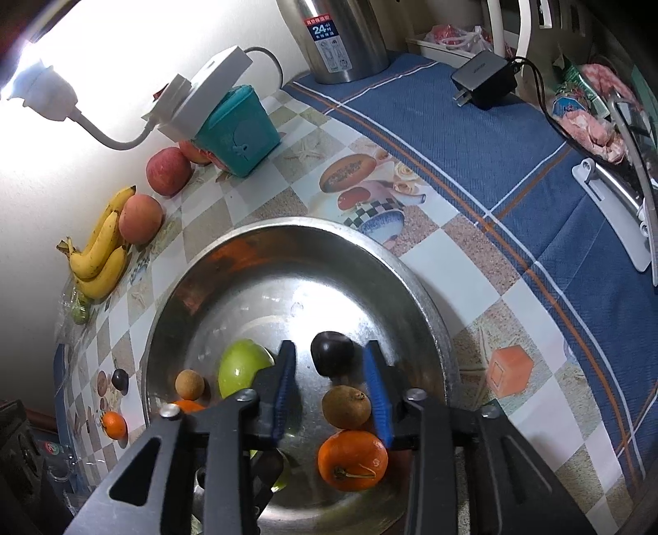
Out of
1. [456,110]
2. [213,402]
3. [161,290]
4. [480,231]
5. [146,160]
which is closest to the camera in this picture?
[480,231]

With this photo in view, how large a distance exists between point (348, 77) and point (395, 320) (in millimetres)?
345

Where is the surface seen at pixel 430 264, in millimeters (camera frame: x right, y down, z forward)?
(65, -12, 151)

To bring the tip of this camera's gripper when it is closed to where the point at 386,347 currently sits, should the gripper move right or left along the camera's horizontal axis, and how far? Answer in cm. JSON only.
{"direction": "right", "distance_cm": 3.3}

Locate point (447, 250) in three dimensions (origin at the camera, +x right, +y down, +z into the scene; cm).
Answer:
(7.8, -2.2, 15.0)

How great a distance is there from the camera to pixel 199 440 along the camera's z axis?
0.201 feet

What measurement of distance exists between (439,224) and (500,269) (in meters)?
0.05

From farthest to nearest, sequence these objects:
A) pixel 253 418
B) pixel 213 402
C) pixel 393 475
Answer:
pixel 213 402
pixel 393 475
pixel 253 418

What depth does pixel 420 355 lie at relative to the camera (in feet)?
0.39

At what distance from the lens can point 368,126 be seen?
22.0 cm

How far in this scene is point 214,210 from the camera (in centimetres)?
25.5

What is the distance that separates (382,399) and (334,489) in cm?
10.0

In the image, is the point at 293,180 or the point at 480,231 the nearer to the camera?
the point at 480,231

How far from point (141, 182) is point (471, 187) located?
0.48 metres

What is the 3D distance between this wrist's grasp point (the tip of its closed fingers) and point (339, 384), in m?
0.03

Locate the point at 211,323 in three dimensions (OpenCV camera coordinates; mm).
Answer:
(-98, 34, 196)

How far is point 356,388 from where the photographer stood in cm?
14.1

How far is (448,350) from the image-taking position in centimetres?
10.2

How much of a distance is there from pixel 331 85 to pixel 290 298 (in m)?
0.32

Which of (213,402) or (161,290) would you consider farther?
(161,290)

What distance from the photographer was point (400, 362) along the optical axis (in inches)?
5.25

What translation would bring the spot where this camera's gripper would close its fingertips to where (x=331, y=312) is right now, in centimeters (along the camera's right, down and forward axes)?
(0.1, -1.7, 3.4)

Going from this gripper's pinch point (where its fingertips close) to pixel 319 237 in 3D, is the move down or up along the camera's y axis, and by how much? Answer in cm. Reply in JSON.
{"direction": "up", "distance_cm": 6.4}

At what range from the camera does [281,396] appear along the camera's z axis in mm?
82

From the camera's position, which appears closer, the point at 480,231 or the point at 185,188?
the point at 480,231

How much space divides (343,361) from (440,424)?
0.237ft

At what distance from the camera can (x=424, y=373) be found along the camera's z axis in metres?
0.12
